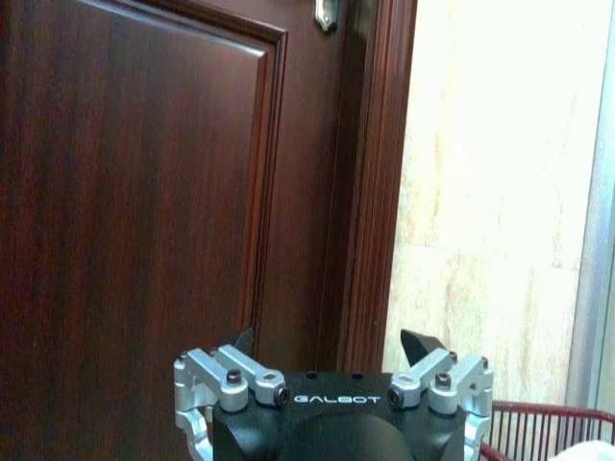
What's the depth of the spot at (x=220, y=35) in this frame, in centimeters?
Approximately 55.3 centimeters.
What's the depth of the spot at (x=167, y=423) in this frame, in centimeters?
Approximately 56.9 centimeters.
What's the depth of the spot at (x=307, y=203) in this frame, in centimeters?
Approximately 62.2 centimeters.
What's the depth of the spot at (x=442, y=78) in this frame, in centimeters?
Approximately 57.5 centimeters.
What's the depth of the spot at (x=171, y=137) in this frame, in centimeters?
Approximately 54.0 centimeters.
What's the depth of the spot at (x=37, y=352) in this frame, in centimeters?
Approximately 49.9 centimeters.
